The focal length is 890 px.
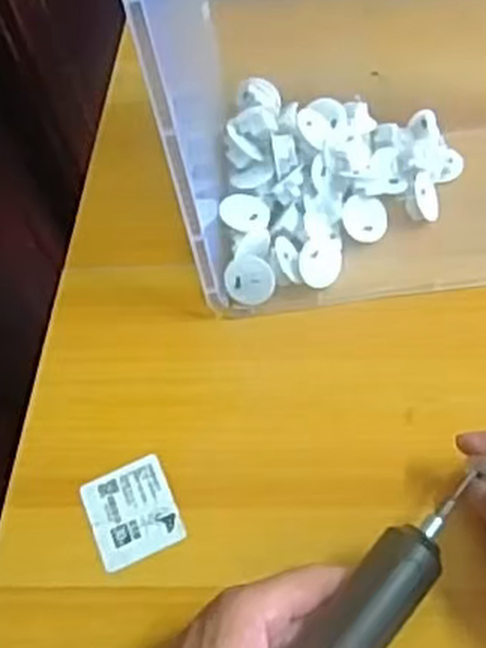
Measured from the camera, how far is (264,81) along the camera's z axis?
0.614 metres

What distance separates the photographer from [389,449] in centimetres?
52.4

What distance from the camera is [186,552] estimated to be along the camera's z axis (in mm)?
520

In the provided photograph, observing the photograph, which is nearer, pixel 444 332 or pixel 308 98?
pixel 444 332

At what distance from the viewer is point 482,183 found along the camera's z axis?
621 mm

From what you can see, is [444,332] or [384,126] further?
[384,126]

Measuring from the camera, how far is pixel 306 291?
59.0 cm

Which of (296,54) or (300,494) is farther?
(296,54)

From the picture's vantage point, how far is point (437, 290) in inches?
22.73

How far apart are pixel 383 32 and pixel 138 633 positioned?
1.351ft

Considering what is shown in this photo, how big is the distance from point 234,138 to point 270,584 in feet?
0.976

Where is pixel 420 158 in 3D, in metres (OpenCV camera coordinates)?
(0.123, -0.114, 0.608)

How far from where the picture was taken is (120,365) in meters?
0.593

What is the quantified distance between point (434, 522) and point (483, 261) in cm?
20.1

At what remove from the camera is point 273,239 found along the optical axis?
593mm

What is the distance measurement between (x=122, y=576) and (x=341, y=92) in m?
0.352

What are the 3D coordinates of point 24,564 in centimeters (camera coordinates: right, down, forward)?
(-12.3, 13.8, 52.6)

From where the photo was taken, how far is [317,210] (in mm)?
599

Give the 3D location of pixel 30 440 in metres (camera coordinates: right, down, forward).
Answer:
(-0.130, 0.072, 0.570)

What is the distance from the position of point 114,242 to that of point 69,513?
198 millimetres

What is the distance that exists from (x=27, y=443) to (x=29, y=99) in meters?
0.354
